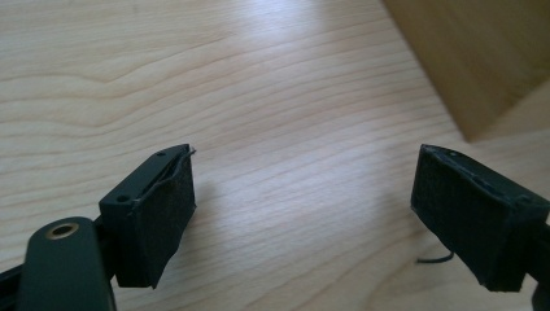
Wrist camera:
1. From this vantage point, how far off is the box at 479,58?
10.9 cm
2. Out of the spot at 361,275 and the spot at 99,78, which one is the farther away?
the spot at 99,78
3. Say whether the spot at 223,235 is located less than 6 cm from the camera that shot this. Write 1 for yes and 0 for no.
0
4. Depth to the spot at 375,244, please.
10.0 cm
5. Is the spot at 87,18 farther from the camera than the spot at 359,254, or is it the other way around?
the spot at 87,18
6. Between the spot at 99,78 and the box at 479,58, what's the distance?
16.4 cm
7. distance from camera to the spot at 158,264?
6.8 cm
